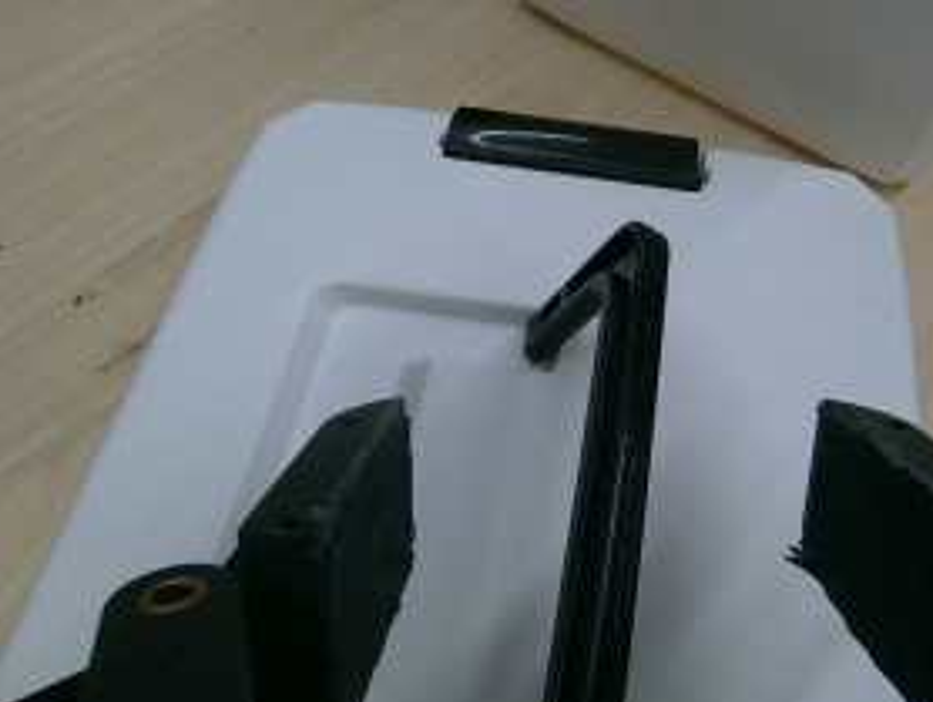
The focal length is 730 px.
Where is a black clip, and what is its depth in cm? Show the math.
Location: (575, 149)
Opposite edges: (449, 130), (701, 166)
Apparent span = sqrt((701 - 449)**2 + (166 - 130)**2) = 255 px
Actual span ~ 6.8 cm
Depth = focal length * actual span / apparent span = 730 * 6.8 / 255 = 19.5 cm
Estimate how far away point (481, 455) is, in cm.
16.1
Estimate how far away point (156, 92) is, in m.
0.238
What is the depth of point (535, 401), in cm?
16.6
